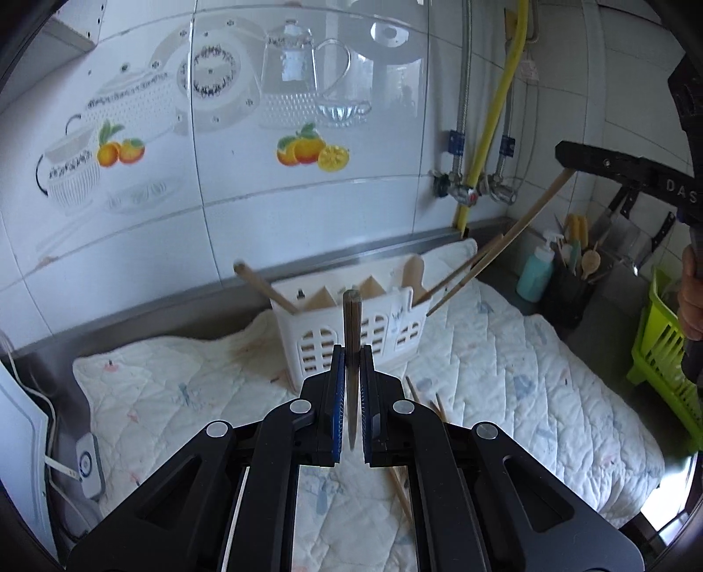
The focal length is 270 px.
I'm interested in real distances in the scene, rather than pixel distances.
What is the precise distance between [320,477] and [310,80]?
0.461m

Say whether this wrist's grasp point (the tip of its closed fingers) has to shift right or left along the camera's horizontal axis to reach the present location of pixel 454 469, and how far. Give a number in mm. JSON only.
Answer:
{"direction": "right", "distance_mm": 23}

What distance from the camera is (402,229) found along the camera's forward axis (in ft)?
1.527

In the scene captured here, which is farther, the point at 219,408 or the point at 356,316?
the point at 219,408

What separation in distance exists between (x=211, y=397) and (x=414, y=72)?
0.550 metres

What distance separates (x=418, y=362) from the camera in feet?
1.250

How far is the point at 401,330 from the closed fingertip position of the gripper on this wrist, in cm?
21.4

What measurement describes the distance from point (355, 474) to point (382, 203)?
0.379 metres

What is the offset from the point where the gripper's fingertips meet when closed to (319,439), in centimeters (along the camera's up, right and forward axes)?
(-0.8, -0.9, -6.5)

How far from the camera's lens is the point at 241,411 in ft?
0.988

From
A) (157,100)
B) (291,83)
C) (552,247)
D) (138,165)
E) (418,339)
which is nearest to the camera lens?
(157,100)

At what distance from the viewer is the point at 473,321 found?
45.2cm

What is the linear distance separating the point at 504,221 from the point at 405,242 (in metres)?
0.316

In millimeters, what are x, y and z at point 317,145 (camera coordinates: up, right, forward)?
(179, -47, 315)

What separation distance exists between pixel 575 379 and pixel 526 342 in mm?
122

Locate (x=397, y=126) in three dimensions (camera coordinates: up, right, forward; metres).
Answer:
(0.234, 0.064, 0.350)

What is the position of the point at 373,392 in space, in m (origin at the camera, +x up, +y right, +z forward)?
(-0.036, 0.006, 0.084)

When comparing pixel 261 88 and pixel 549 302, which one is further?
pixel 549 302

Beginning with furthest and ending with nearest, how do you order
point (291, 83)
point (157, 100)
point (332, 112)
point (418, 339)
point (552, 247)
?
1. point (552, 247)
2. point (418, 339)
3. point (332, 112)
4. point (291, 83)
5. point (157, 100)

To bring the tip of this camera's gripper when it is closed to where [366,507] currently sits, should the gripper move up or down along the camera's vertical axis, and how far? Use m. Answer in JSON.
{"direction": "down", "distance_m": 0.199}

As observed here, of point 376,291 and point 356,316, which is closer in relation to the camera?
point 356,316

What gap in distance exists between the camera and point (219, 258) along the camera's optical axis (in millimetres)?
331

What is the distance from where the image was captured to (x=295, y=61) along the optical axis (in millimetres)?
236

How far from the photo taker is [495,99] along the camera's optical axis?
329 mm

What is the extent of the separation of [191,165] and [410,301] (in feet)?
0.993

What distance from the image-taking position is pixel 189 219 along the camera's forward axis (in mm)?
282

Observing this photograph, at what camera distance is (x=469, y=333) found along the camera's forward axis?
0.431 m
